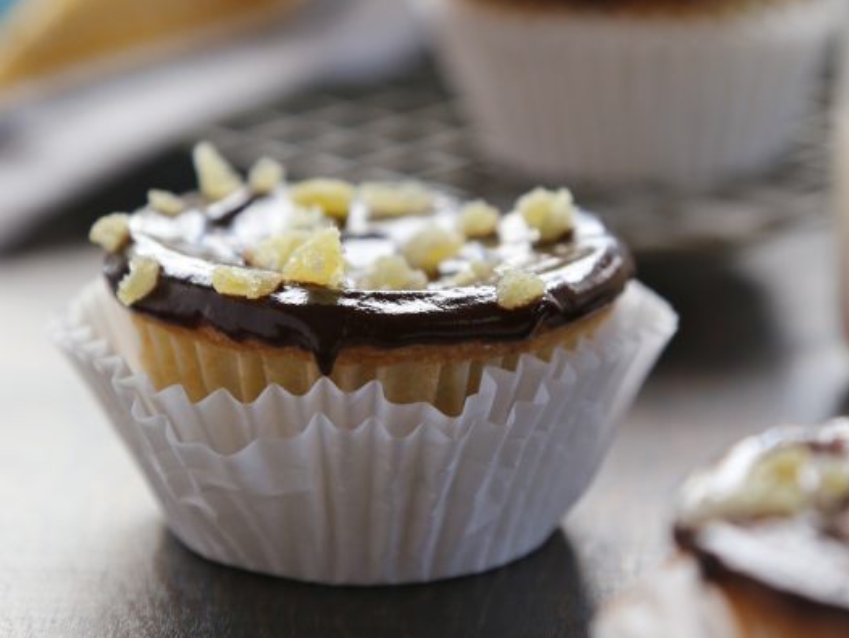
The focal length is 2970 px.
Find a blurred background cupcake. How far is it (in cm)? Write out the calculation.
Location: (631, 21)
Endpoints: (428, 21), (832, 25)
Apparent size = √((832 - 428)² + (25 - 21)²) = 404 px
Actual size ≈ 6.9 cm
Distance from the camera = focal length · actual size / apparent size = 2970 · 6.9 / 404 = 50.7 cm
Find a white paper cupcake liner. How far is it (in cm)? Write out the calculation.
Location: (370, 456)
Endpoints: (138, 461), (607, 446)
Apparent size = √((607 - 138)² + (461 - 446)²) = 469 px
Actual size ≈ 5.6 cm
Distance from the camera = focal length · actual size / apparent size = 2970 · 5.6 / 469 = 35.5 cm
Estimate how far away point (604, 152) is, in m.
0.509
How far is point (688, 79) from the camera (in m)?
0.496
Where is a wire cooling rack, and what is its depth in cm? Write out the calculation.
Location: (457, 162)
Endpoints: (210, 128), (820, 210)
Apparent size = √((820 - 210)² + (210 - 128)²) = 615 px
Actual size ≈ 10.7 cm
Distance from the camera = focal length · actual size / apparent size = 2970 · 10.7 / 615 = 51.7 cm
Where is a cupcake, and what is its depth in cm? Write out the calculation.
Location: (362, 369)
Endpoints: (62, 344), (638, 383)
Apparent size = √((638 - 62)² + (383 - 344)²) = 577 px
Actual size ≈ 6.8 cm
Distance from the camera = focal length · actual size / apparent size = 2970 · 6.8 / 577 = 35.0 cm
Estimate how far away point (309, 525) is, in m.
0.351
